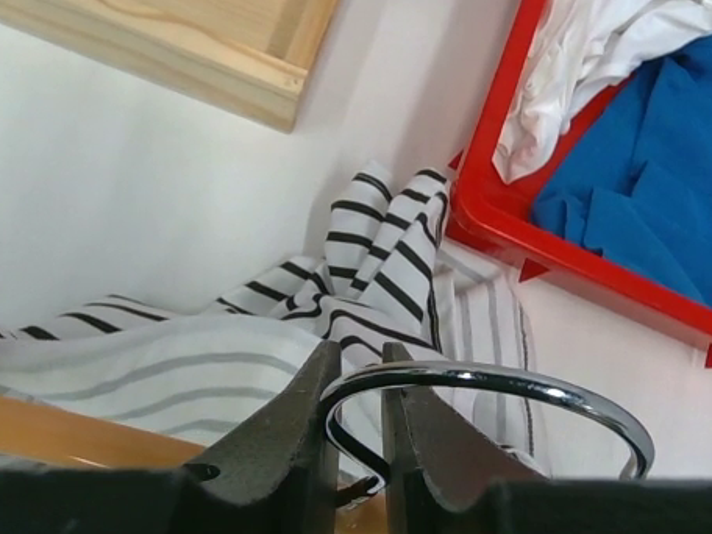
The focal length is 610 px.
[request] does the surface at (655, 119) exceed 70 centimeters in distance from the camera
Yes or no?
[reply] no
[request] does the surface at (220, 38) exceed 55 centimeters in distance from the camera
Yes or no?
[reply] no
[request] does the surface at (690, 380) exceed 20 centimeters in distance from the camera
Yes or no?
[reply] yes
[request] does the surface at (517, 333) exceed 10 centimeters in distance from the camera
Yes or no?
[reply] yes
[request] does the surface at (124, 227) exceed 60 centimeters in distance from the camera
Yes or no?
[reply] no
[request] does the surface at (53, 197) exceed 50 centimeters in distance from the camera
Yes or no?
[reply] no
